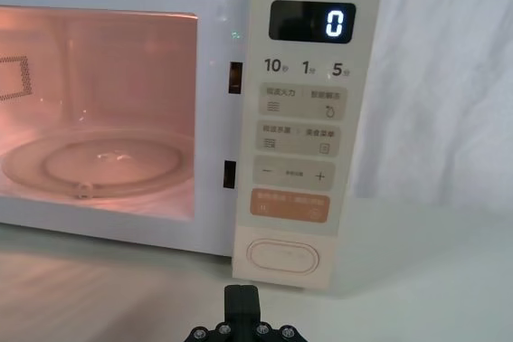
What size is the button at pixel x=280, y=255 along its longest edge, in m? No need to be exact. I'd say 0.06 metres.
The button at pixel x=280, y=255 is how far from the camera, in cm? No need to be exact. I'd estimate 29 centimetres.
